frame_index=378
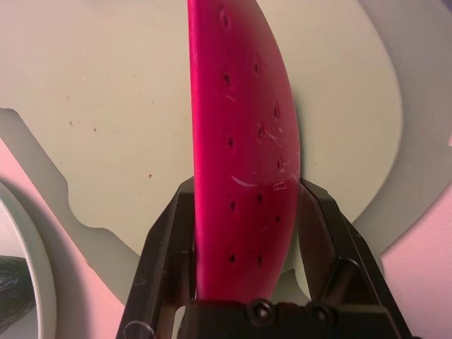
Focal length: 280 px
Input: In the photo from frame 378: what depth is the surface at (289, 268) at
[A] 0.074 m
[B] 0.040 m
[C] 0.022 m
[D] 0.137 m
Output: [D] 0.137 m
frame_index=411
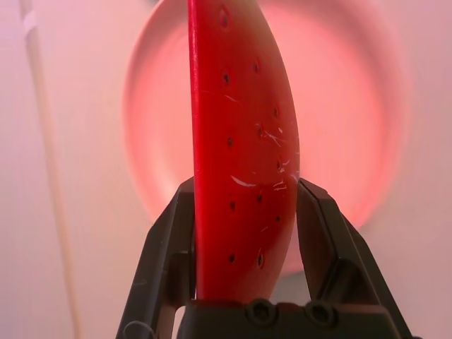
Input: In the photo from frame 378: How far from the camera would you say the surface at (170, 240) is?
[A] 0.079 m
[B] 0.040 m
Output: [A] 0.079 m
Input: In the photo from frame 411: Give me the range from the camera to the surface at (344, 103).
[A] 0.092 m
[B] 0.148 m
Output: [B] 0.148 m
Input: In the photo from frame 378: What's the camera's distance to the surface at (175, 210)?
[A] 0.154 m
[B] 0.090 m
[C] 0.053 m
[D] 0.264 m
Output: [B] 0.090 m
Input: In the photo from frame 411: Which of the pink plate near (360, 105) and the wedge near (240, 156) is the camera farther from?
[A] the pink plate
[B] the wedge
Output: [A] the pink plate
